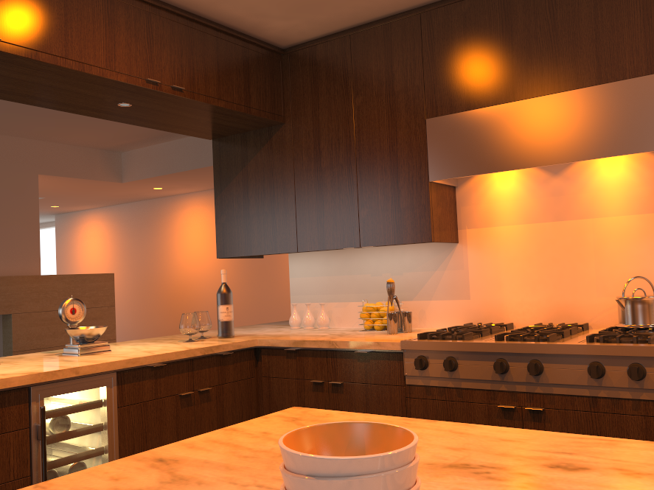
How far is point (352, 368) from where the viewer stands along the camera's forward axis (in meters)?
3.12

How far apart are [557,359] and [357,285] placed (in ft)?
5.07

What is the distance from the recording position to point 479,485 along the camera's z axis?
929 millimetres

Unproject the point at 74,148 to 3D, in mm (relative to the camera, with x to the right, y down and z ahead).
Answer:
(-3133, -1197, 8200)

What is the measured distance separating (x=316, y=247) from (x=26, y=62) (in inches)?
67.6

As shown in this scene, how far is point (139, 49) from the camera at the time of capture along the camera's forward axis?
3029 millimetres

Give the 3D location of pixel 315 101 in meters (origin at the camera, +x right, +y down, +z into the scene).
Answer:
(-0.06, -0.81, 3.71)

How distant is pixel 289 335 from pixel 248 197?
3.10 ft

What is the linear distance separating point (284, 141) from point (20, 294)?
4830 mm

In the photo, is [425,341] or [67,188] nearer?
[425,341]

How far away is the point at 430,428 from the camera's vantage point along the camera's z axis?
1287mm

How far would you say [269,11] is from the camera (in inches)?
132

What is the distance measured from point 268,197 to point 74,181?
5385 millimetres

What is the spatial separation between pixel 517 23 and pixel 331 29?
1065 millimetres

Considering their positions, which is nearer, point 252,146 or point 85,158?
point 252,146

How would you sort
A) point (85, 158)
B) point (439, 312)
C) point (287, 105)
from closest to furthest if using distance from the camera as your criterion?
point (439, 312), point (287, 105), point (85, 158)

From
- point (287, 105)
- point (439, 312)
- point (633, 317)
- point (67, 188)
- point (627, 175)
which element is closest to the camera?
point (633, 317)

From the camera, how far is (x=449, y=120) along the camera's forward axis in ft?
10.5

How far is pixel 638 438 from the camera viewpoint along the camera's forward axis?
93.1 inches

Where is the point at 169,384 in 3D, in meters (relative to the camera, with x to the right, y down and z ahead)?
(-0.72, 0.64, 3.01)

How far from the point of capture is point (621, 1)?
8.99 ft

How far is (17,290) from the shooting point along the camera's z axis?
7.30 meters

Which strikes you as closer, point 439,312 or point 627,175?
point 627,175
